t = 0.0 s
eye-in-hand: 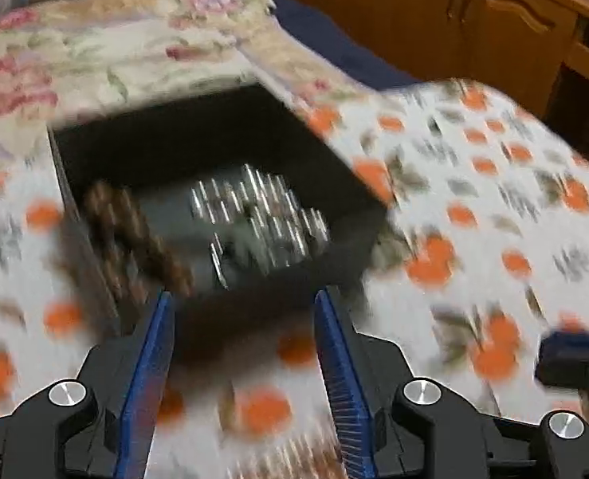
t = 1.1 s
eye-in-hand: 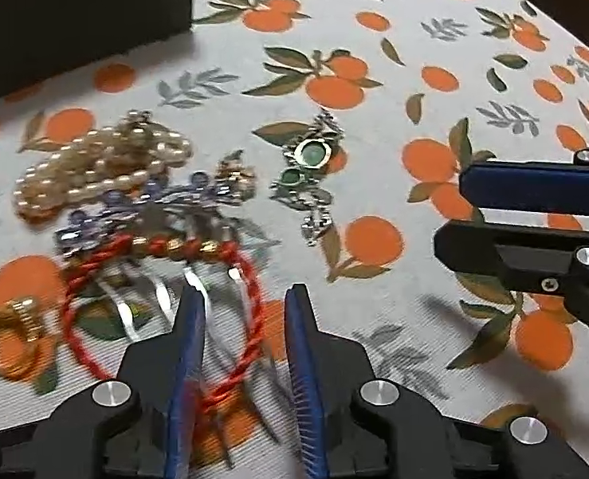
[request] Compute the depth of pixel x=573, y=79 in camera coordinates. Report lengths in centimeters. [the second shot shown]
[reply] 26.9 centimetres
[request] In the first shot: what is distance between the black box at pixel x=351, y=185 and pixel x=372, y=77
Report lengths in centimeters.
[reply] 86.5 centimetres
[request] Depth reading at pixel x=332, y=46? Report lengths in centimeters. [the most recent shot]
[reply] 24.0 centimetres
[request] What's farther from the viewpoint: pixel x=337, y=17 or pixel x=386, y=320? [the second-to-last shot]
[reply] Pixel x=337, y=17
